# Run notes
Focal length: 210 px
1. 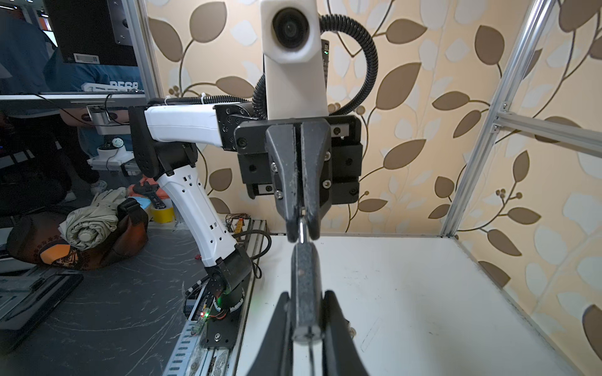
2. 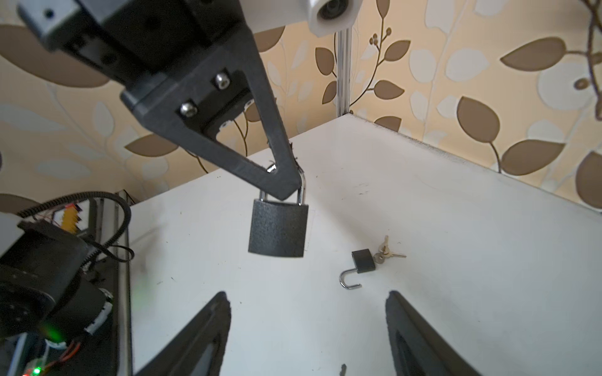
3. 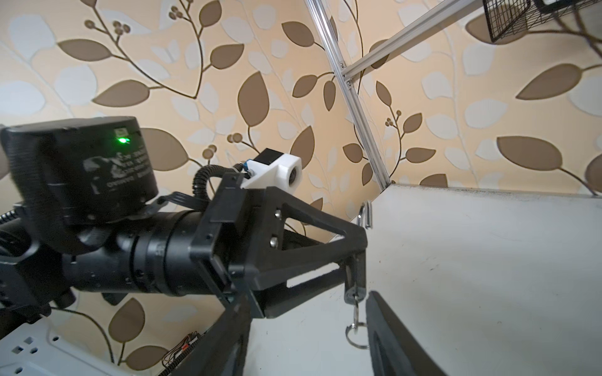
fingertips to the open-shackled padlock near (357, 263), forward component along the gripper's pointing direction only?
4.4 cm
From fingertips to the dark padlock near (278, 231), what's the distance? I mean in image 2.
3.7 cm
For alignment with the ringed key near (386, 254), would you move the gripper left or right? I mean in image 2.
right
